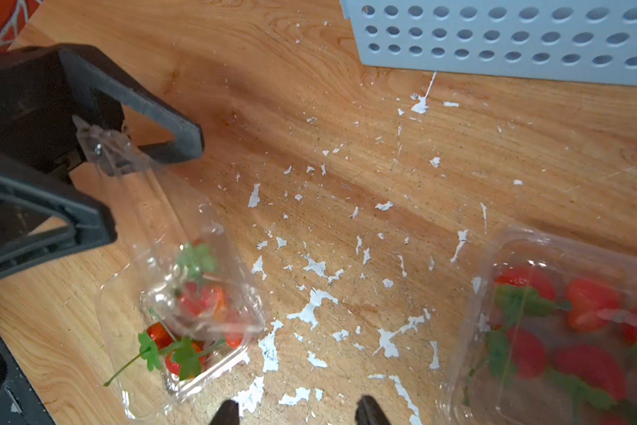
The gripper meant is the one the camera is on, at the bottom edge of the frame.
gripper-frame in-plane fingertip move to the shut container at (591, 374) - right by 15 centimetres, down by 5 centimetres
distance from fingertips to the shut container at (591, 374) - 17 centimetres
